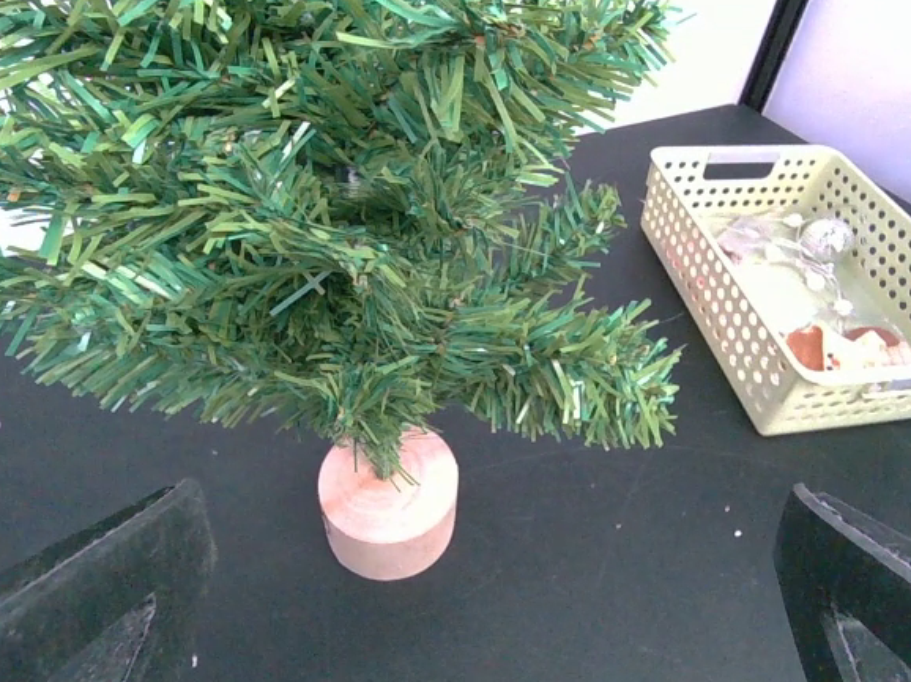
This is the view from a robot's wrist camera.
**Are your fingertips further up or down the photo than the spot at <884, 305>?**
Down

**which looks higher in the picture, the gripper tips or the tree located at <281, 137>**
The tree located at <281, 137>

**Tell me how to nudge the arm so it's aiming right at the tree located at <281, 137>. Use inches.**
2.4 inches to the left, then 1.6 inches up

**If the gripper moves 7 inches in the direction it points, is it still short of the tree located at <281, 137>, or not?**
Nope

